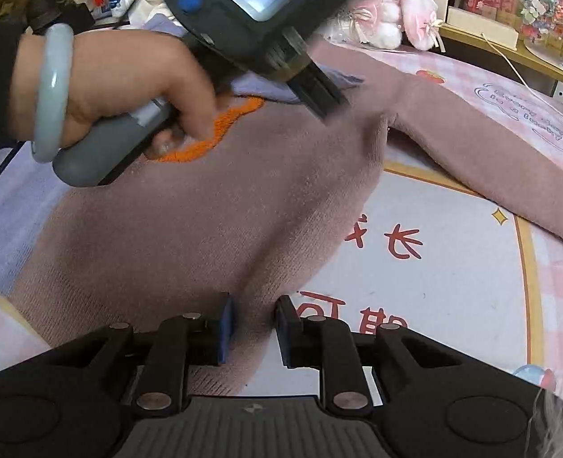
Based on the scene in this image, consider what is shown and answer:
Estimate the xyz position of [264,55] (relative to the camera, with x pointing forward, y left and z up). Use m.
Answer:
(0.110, 0.005, 0.063)

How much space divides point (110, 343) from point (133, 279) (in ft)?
0.326

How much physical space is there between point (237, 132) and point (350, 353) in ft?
0.672

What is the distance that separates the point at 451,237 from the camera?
192 millimetres

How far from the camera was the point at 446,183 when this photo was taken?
22.3 cm

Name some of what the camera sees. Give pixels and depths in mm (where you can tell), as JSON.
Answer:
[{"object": "dusty-pink knit sweater", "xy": [217, 212], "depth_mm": 196}, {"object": "flower arrangement", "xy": [562, 16]}, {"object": "pink printed bed cover", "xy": [441, 249], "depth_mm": 187}]

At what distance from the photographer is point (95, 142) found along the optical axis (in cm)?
12.2

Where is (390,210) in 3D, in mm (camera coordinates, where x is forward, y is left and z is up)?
(207, -70, 12)

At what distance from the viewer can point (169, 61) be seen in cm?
11.1

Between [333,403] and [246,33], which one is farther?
[246,33]

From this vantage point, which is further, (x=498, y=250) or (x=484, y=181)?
(x=484, y=181)

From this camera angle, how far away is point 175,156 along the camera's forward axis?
22.9 centimetres

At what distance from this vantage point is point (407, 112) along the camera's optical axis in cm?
26.1

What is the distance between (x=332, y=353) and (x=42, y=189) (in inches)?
9.72

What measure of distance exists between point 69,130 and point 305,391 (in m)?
0.151

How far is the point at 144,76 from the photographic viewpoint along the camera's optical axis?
0.109 metres

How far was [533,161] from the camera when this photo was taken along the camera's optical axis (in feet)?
0.765

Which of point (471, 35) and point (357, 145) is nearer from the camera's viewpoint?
point (357, 145)
